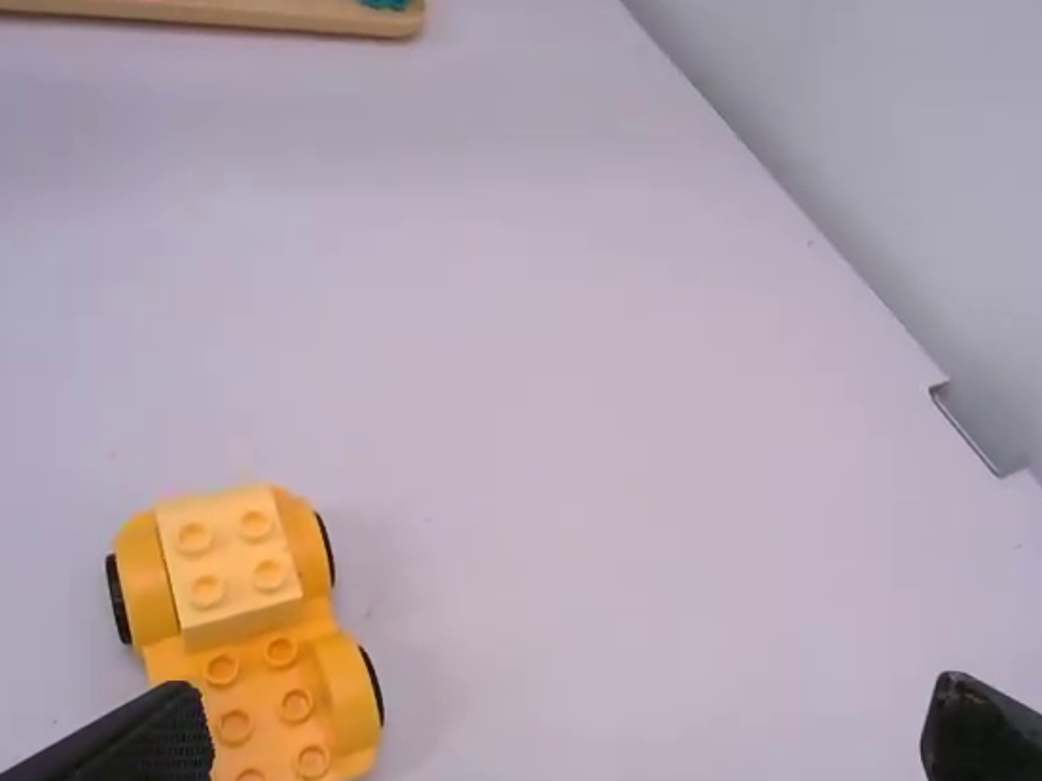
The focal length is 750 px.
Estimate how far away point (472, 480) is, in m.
0.29
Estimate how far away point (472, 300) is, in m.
0.35
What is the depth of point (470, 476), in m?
0.29
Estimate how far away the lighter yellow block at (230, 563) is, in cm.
21.6
